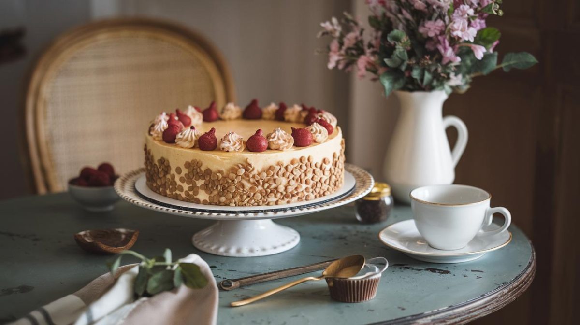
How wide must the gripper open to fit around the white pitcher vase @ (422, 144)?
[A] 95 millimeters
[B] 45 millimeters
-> A
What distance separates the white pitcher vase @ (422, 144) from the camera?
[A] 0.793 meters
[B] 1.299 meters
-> B
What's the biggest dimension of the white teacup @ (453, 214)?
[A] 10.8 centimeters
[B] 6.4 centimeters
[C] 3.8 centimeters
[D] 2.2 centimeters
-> A
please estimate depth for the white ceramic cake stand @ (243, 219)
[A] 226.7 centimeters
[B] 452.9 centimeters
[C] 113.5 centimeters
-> C
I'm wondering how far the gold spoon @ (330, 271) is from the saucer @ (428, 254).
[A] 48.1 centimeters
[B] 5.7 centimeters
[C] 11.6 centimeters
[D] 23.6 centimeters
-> C
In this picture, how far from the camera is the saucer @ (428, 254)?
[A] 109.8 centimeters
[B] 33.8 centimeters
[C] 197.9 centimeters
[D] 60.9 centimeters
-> A
